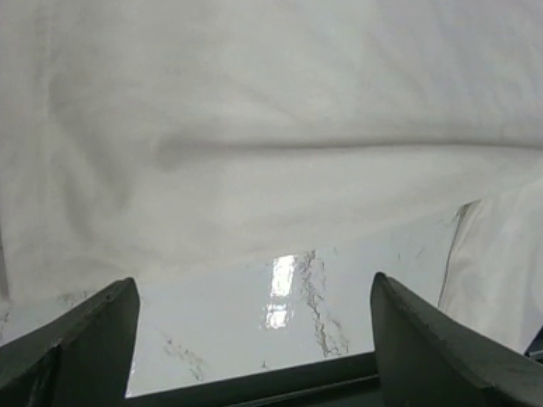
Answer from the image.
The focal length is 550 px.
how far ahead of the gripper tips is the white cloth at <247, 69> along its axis 19.8 cm.
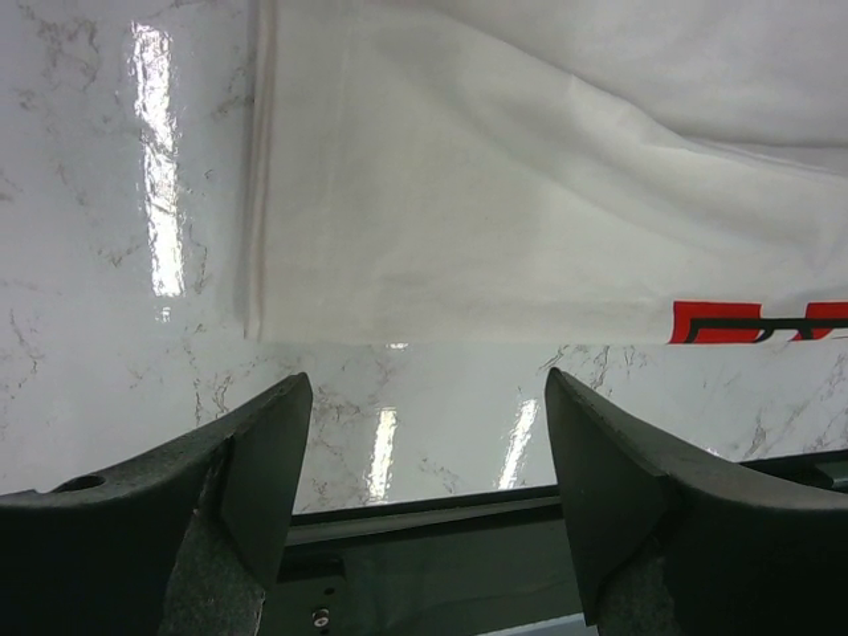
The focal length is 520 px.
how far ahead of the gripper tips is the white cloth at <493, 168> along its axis 11.5 cm.
